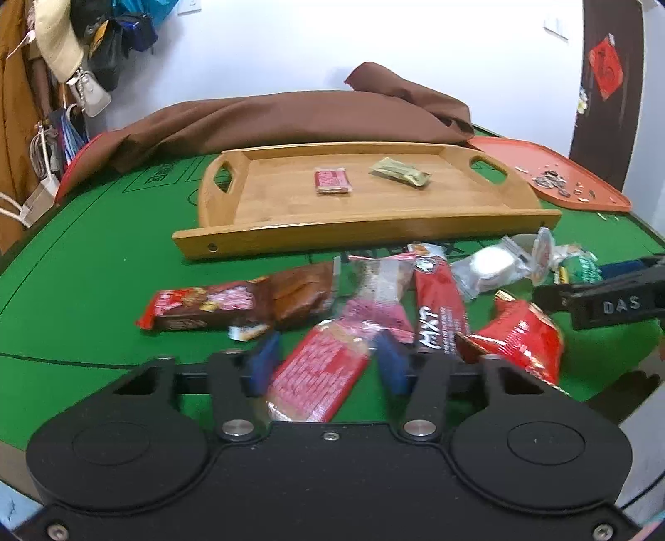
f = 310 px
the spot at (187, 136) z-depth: 48.0 cm.
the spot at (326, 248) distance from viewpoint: 25.4 cm.
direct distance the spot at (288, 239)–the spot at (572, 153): 164.9 cm.
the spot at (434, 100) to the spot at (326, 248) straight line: 62.2 cm.
